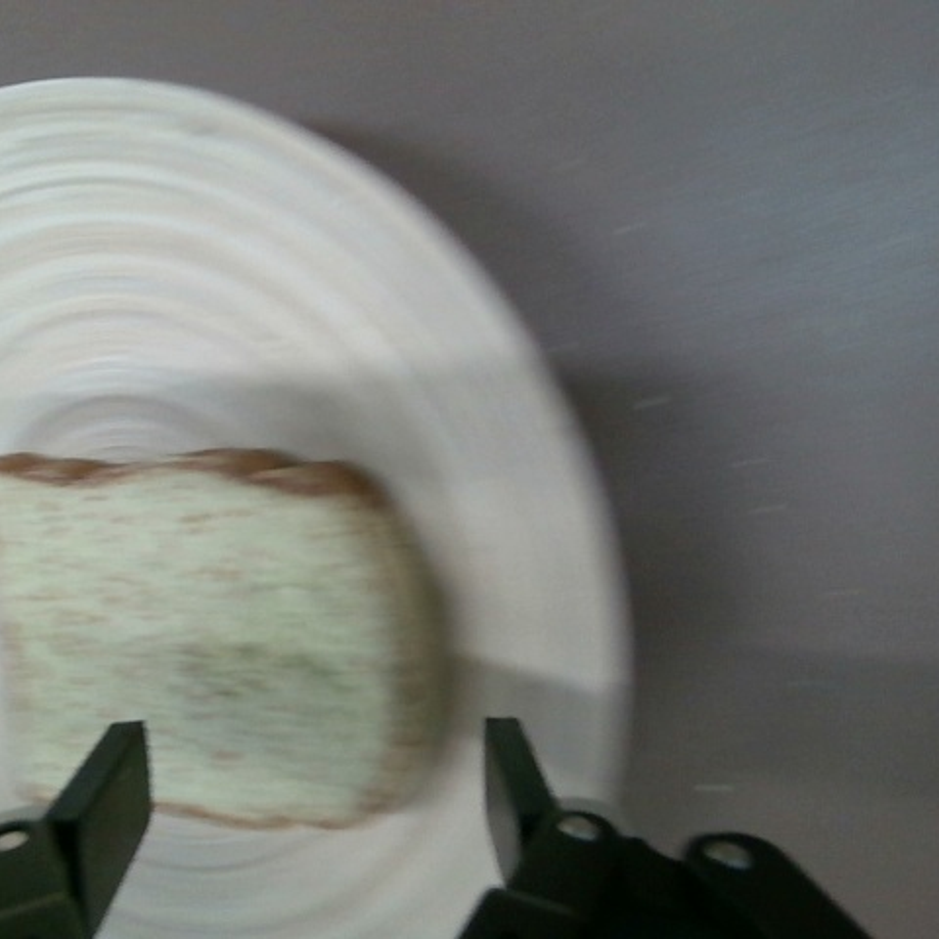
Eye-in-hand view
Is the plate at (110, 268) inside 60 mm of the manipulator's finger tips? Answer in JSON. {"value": false}
